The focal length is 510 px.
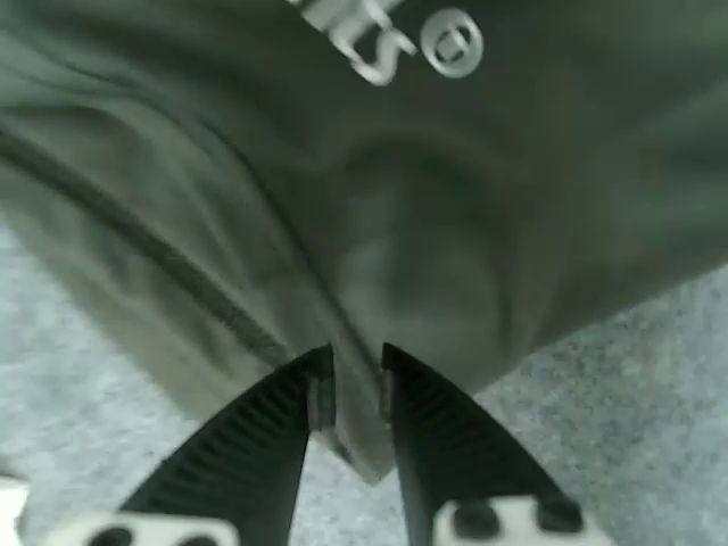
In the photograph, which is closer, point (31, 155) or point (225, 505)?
point (225, 505)

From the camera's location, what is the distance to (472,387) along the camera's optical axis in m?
0.157

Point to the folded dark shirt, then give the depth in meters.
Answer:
[455,205], 0.142 meters

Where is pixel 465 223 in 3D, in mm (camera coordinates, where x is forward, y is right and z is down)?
(143, 29, -14)

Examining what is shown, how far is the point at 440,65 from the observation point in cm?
12.8

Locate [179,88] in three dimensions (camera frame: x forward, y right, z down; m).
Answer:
(0.130, -0.046, -0.047)

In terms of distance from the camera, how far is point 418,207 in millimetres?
141

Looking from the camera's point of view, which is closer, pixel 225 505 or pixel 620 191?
pixel 225 505

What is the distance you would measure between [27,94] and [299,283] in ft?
0.278

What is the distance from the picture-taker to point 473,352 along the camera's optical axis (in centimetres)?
15.3

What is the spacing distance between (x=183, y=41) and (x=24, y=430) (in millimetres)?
144

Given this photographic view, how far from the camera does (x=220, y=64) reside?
128 mm

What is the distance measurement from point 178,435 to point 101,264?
71mm

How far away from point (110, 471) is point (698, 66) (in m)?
0.223

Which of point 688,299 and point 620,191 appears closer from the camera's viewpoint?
point 620,191

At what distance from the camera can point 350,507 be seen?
0.197 metres

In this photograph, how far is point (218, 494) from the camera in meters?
0.084

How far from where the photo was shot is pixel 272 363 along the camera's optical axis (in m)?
0.155
